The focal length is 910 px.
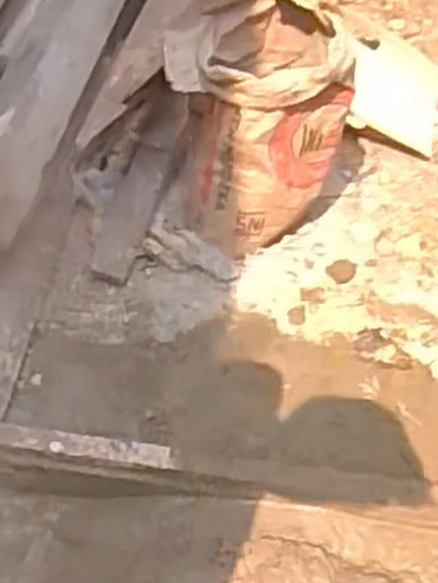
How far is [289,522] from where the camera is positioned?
1.403 meters

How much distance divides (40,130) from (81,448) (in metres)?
0.610

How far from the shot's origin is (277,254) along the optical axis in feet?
6.279

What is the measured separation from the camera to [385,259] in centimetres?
197.7

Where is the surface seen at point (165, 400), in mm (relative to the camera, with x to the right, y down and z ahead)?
(-100, 203, 1665)

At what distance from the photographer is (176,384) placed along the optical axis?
169.5 cm

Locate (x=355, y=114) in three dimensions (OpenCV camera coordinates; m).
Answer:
(0.322, -0.419, 2.195)

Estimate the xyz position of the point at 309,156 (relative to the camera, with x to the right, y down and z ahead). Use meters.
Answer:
(0.177, -0.264, 1.814)

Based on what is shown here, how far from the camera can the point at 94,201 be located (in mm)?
1960

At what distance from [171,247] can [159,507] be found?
23.95 inches

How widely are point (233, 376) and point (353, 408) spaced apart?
234 mm

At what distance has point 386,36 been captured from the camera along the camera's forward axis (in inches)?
100.34

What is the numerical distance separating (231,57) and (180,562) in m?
1.034

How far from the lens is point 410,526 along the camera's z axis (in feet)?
4.637

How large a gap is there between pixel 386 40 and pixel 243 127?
965 millimetres

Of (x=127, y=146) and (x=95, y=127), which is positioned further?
(x=127, y=146)

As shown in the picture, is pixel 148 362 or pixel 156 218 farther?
pixel 156 218

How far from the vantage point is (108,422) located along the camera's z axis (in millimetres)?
1614

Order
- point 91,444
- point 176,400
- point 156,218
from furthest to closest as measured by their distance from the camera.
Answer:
point 156,218, point 176,400, point 91,444

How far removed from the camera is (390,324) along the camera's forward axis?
1834 mm

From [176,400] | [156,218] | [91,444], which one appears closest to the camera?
[91,444]

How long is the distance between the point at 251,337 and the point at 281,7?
632mm
